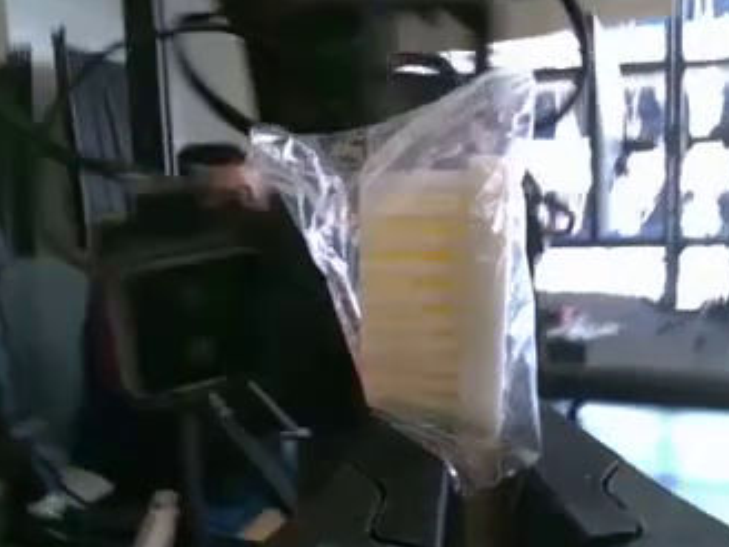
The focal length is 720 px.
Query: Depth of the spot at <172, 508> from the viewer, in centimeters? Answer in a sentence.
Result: The z-distance from the camera to the spot at <172, 508> is 78.6 centimeters.
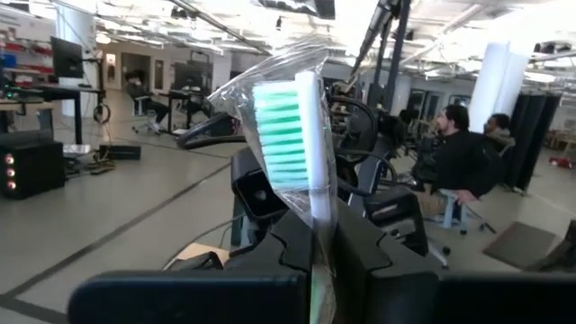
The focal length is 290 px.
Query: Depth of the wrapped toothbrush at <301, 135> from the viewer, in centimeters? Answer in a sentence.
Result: The z-distance from the camera to the wrapped toothbrush at <301, 135> is 8.0 centimeters.
